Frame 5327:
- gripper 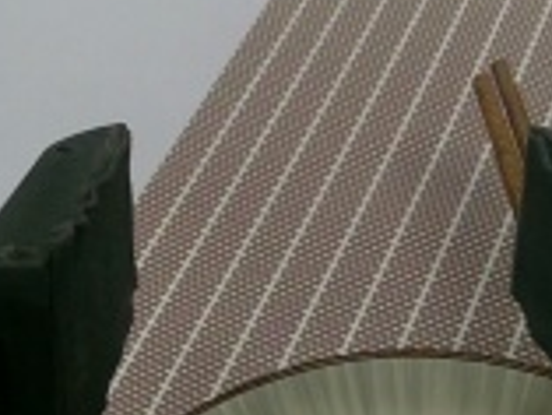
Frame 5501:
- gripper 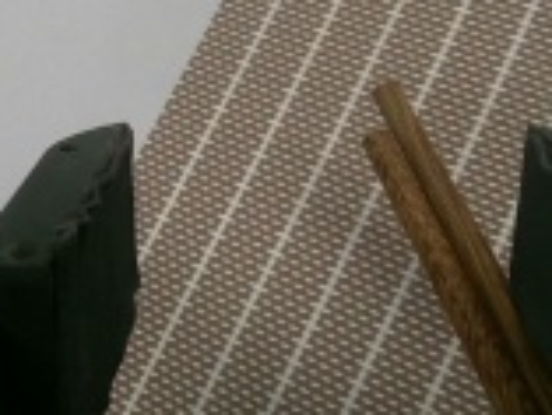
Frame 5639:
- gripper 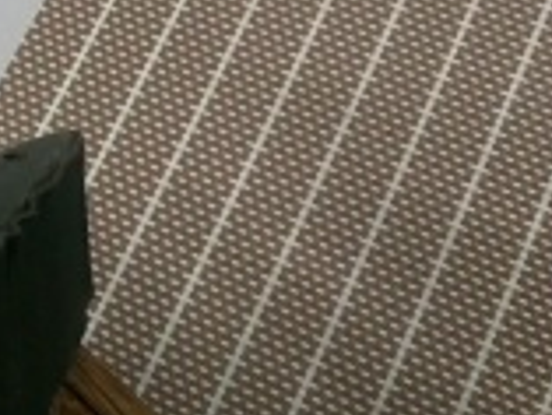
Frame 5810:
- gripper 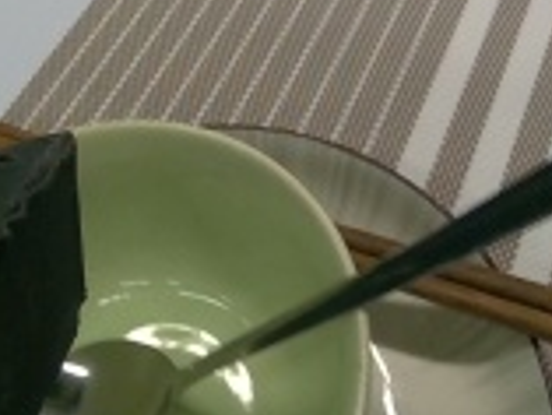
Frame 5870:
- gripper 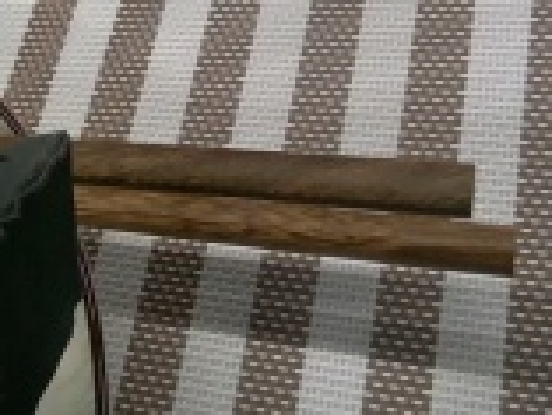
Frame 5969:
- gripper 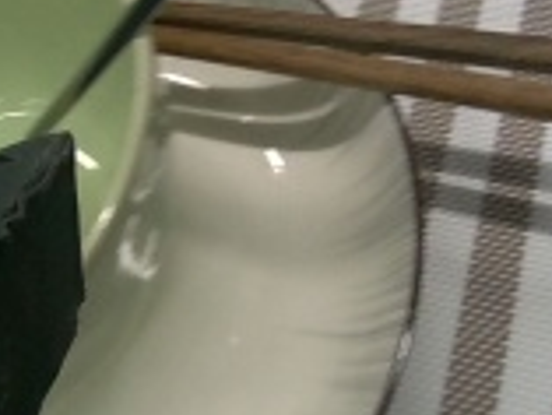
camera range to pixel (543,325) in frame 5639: 13.5 cm.
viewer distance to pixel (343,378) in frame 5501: 14.6 cm.
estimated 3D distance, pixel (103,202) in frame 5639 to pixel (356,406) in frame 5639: 5.7 cm.
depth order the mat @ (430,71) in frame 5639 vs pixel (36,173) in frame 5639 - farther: The mat @ (430,71) in frame 5639.
